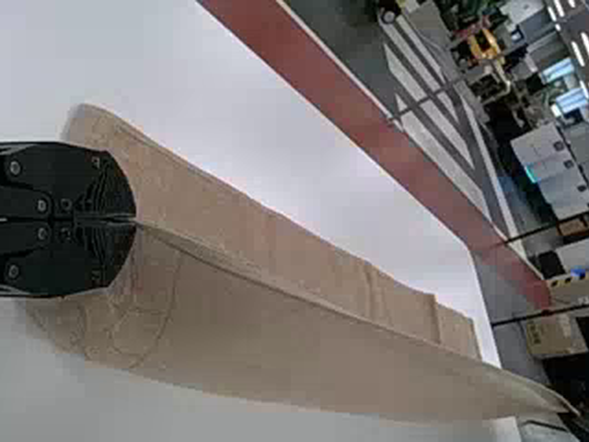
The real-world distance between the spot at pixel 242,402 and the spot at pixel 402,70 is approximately 203.6 inches.
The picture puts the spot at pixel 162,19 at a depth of 17.3 inches.
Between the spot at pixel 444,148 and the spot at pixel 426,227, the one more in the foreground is the spot at pixel 426,227.
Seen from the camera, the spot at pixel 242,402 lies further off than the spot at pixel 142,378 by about 2.5 inches.
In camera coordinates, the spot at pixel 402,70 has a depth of 194.3 inches.
